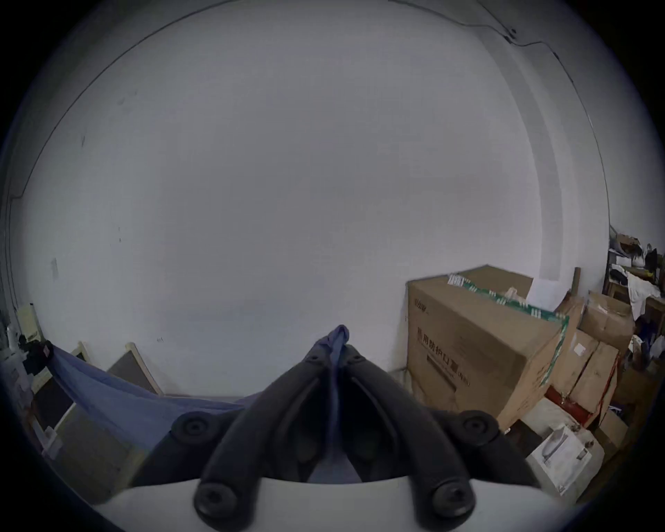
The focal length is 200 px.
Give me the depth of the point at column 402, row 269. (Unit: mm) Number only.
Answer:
801
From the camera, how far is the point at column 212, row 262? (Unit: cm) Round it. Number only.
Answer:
68
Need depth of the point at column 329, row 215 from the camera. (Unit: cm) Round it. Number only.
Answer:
71
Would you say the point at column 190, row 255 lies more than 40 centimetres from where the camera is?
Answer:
Yes
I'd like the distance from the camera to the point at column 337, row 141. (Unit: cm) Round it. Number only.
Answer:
65
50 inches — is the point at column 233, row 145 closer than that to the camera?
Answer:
Yes
